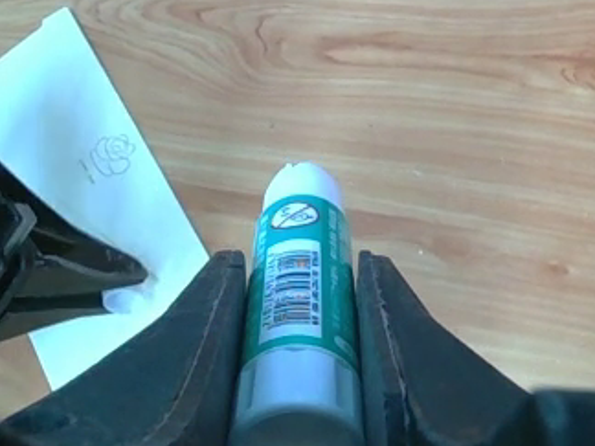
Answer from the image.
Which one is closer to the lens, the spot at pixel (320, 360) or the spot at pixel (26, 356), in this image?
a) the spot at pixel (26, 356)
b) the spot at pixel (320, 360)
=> b)
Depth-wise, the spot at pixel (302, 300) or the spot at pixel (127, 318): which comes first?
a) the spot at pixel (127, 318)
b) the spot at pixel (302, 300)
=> b)
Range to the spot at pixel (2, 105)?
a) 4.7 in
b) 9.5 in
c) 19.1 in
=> c)
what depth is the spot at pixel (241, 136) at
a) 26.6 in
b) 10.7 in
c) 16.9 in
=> c)
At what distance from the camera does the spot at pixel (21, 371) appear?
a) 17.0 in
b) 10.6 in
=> a)
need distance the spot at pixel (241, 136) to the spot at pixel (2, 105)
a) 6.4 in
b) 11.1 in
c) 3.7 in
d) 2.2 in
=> a)
